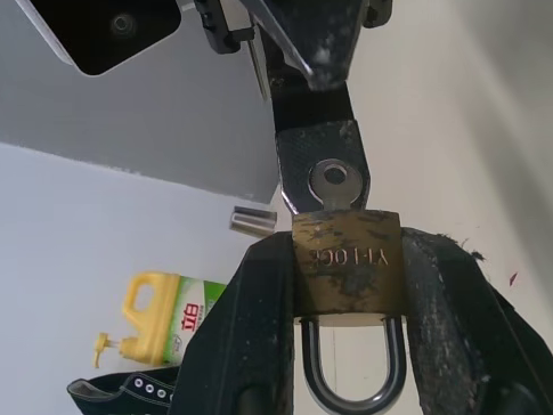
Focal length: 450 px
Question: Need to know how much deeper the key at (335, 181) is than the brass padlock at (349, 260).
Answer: The depth of the key at (335, 181) exceeds that of the brass padlock at (349, 260) by 2.5 cm.

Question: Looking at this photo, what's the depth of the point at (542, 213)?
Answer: The z-distance from the camera to the point at (542, 213) is 19.1 cm.

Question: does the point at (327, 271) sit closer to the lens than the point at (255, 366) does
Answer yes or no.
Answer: no

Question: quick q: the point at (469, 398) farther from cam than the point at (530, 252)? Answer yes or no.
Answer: no

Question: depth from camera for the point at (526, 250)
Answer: From the viewpoint of this photo, the point at (526, 250) is 19.7 cm away.

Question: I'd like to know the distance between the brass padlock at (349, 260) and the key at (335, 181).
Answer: The brass padlock at (349, 260) and the key at (335, 181) are 3.1 cm apart.

